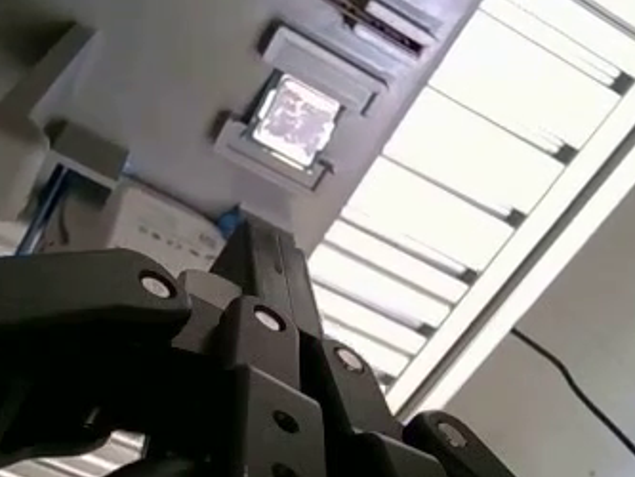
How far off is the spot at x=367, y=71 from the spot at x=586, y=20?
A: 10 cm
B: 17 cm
A
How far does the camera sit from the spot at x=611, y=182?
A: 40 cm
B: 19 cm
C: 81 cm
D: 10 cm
A
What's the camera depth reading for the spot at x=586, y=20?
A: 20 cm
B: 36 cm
B
